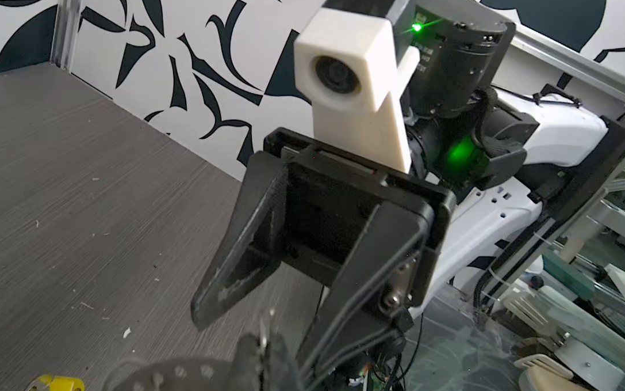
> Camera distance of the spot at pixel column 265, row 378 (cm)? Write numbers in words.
eight centimetres
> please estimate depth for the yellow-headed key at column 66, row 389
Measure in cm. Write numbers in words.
thirty-eight centimetres
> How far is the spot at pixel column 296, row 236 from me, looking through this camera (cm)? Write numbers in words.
twenty-two centimetres
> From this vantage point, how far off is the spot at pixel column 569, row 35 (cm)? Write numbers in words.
sixty-three centimetres
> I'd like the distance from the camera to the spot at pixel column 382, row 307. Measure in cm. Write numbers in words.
nineteen centimetres
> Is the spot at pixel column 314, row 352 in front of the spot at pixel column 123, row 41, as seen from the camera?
yep
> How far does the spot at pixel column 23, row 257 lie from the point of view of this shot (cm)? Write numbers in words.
forty-four centimetres
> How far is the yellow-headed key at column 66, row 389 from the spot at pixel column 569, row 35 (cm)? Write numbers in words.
eighty centimetres
